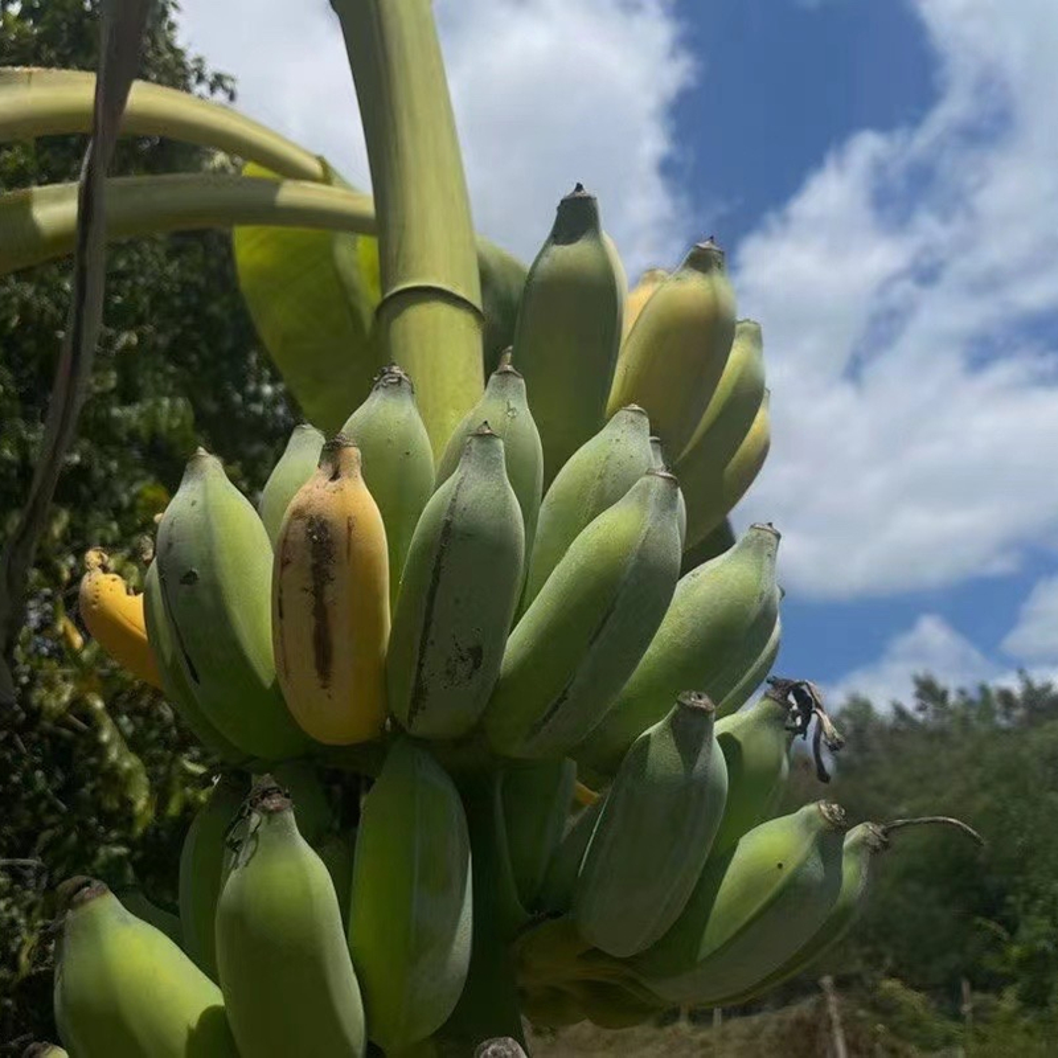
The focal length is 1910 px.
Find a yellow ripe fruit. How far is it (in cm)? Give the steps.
Position in the image: (333, 602)
Opposite edges: (331, 441), (333, 745)
Span in pixels = sqrt((333 - 331)^2 + (745 - 441)^2) = 304 px
Physical span ≈ 10.9 cm
Distance from the camera = focal length * physical span / span in pixels = 1910 * 10.9 / 304 = 68.5 cm
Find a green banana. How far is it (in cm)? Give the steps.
Position in the image: (458, 597)
Opposite edges: (426, 737), (489, 430)
Span in pixels = sqrt((489 - 426)^2 + (737 - 430)^2) = 313 px
Physical span ≈ 11.1 cm
Distance from the camera = focal length * physical span / span in pixels = 1910 * 11.1 / 313 = 67.7 cm
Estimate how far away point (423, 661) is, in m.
0.68
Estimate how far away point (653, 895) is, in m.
0.69
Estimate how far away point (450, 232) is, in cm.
81.2
